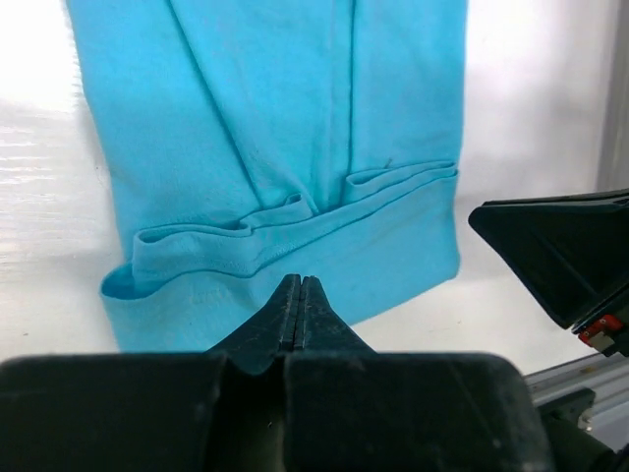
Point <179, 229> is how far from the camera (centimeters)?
Roughly 17.8 centimeters
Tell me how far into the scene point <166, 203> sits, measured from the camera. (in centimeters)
Roughly 17.6 centimeters
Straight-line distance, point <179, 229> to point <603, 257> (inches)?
Roughly 7.8 inches
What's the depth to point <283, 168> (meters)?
Roughly 0.195 meters
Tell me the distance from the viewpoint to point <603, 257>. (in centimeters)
Roughly 17.7 centimeters
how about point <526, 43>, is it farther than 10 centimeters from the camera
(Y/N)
Y
